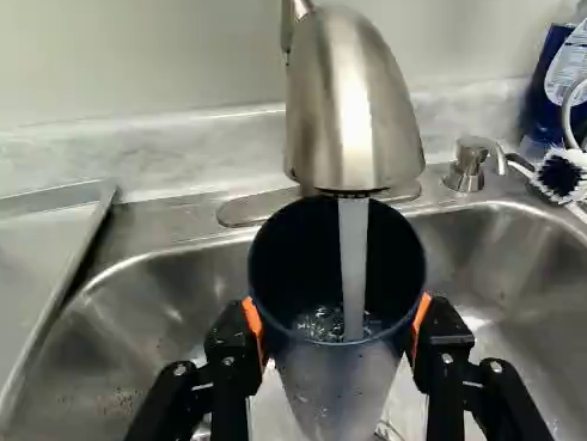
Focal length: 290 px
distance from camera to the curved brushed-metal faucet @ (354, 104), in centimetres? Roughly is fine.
9
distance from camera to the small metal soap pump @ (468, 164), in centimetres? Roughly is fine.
33
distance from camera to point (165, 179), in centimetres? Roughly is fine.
41
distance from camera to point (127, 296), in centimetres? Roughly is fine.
33
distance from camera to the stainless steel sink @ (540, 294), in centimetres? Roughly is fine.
31
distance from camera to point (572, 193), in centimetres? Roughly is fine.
28
